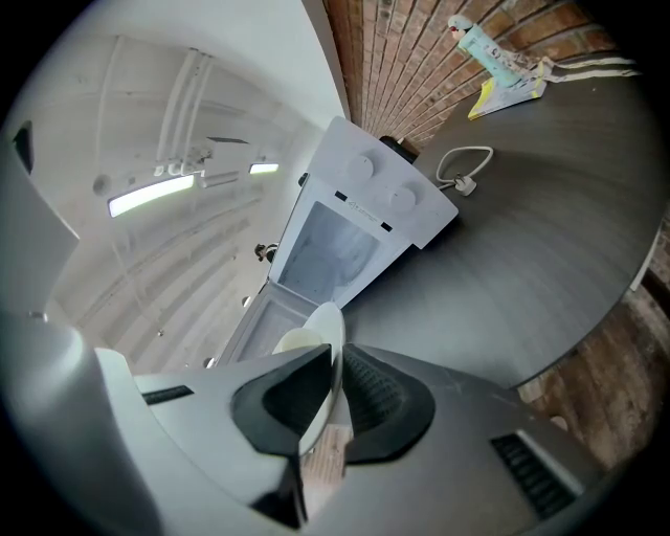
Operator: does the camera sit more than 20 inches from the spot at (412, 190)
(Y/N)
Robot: N
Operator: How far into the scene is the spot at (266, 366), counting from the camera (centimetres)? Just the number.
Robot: 6.6
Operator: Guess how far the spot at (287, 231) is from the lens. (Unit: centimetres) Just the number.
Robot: 34.0
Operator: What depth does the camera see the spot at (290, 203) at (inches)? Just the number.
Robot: 189.1
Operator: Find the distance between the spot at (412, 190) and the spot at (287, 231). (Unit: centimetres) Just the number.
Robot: 26.3
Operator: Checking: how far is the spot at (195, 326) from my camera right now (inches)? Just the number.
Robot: 158.7
